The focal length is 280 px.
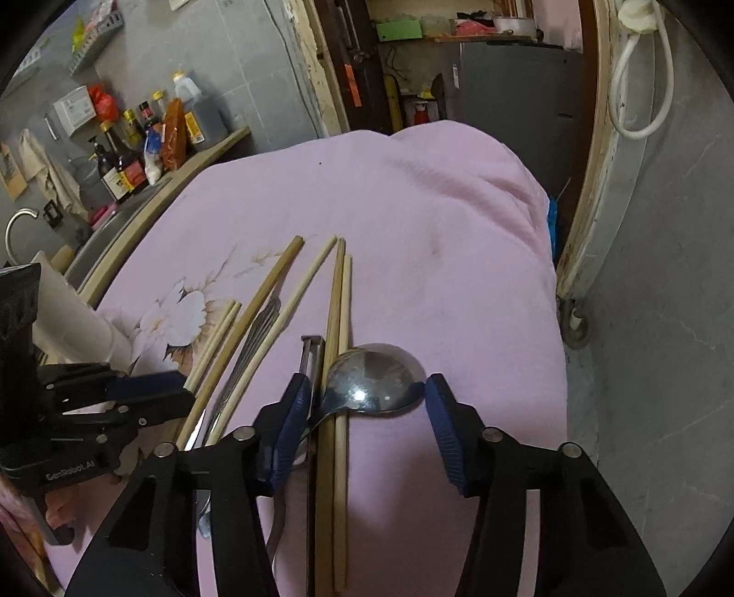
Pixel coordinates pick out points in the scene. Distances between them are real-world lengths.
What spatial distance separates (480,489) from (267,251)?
21.2 centimetres

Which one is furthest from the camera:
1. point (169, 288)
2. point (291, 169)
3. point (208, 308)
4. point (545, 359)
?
point (291, 169)

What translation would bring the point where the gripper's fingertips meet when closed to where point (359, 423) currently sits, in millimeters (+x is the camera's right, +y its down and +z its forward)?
(-3, 17, -7)

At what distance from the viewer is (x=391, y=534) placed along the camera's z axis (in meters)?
0.09

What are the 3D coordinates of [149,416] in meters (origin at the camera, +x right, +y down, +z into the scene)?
(-0.125, 0.064, 0.120)

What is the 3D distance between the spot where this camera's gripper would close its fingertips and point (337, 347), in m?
0.03

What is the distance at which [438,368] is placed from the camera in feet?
0.42

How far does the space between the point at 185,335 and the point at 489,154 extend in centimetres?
29.7

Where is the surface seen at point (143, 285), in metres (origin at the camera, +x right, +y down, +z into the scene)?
(-0.248, -0.024, 0.245)

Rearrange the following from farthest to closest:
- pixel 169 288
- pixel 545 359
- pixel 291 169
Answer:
1. pixel 291 169
2. pixel 169 288
3. pixel 545 359

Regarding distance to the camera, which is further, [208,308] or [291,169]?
[291,169]

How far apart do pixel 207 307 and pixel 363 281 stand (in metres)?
0.12

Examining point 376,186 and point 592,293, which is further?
point 592,293

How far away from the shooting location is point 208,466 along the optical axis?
0.201 feet

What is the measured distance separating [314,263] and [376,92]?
128.6cm

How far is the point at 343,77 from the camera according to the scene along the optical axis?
0.58 meters

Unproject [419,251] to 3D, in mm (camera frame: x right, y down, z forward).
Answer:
(35, -35, 174)

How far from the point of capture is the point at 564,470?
0.178ft

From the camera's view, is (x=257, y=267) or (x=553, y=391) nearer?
(x=553, y=391)

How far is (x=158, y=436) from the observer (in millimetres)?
137

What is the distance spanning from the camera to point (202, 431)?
0.14 meters

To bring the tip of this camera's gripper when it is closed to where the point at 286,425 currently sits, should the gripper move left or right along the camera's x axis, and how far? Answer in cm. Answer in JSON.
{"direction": "left", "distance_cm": 2.7}

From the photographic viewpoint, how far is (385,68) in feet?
4.15

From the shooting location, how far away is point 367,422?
0.12 meters

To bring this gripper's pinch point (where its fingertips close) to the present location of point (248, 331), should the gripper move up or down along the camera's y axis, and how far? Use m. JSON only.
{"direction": "up", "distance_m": 0.020}

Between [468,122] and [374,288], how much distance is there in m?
0.97

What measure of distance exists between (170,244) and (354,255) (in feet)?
0.80
